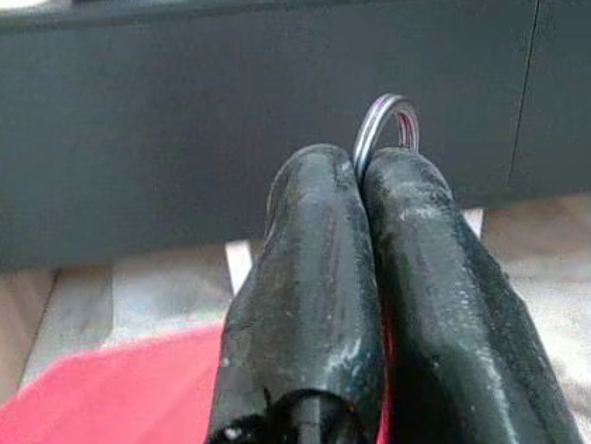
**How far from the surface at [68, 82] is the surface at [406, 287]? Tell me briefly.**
Straight line: 0.676 metres.

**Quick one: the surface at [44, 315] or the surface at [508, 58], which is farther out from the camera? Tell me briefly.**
The more distant is the surface at [44, 315].

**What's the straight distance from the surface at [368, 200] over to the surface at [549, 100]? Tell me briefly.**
About 0.769 metres.

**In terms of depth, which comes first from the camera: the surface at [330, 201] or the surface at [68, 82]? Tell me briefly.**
The surface at [330, 201], it seems.

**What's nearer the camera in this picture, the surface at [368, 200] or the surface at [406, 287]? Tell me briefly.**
The surface at [406, 287], it seems.

